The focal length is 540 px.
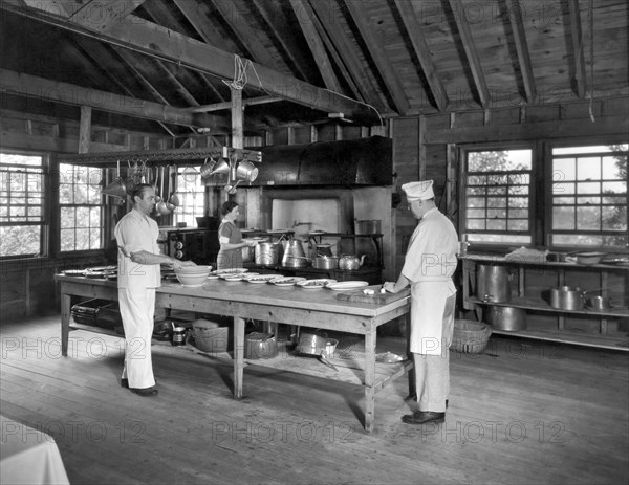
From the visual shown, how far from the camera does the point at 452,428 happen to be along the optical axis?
4.05 metres

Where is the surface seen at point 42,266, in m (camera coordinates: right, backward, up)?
(-4.17, -8.31, -0.37)

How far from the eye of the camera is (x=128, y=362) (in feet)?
15.5

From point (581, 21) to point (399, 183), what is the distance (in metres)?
2.95

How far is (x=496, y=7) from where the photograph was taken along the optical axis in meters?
5.95

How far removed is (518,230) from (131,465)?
540 centimetres

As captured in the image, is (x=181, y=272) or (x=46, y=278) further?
(x=46, y=278)

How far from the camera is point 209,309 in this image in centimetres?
470

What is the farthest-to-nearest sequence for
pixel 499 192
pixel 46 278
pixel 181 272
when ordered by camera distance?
pixel 46 278
pixel 499 192
pixel 181 272

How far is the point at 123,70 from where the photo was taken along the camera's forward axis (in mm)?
8531

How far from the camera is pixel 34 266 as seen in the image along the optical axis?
8.20m

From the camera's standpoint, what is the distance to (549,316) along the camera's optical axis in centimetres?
679

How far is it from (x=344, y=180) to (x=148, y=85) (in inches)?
146

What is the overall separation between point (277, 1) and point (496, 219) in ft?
13.0

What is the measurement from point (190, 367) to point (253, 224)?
356 centimetres

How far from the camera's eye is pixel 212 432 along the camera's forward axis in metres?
3.96

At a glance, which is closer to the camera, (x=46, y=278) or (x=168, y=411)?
(x=168, y=411)

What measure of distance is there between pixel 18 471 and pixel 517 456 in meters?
3.09

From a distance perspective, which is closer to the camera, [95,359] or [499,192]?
[95,359]

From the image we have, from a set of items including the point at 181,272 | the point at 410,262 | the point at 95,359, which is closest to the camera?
the point at 410,262

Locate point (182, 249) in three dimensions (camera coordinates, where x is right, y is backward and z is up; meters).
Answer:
(-2.00, -8.23, -0.11)

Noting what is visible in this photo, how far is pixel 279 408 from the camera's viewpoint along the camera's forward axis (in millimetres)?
4445

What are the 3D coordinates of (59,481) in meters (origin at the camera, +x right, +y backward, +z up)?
(-0.79, -1.69, -0.74)
